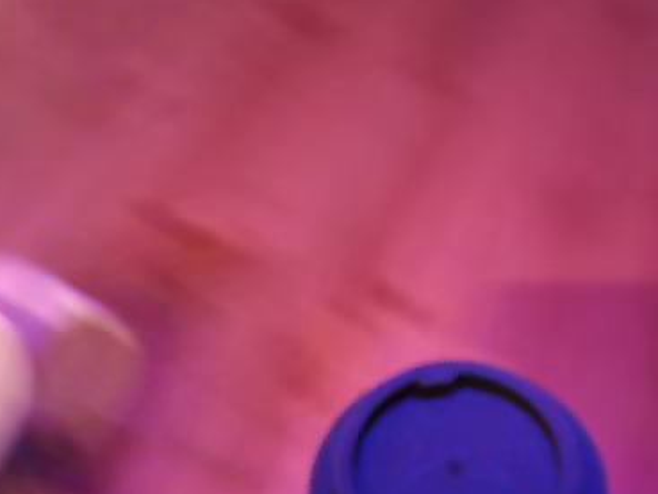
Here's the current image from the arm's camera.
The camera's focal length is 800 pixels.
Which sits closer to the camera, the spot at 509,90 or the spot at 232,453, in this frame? the spot at 232,453
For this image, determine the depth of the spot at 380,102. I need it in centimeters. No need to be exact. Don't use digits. forty centimetres
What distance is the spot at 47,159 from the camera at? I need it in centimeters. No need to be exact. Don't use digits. thirty-nine centimetres
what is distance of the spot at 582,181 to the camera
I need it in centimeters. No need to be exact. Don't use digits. thirty-five centimetres
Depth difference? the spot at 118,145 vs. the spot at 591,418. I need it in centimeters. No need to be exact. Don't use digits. fourteen centimetres
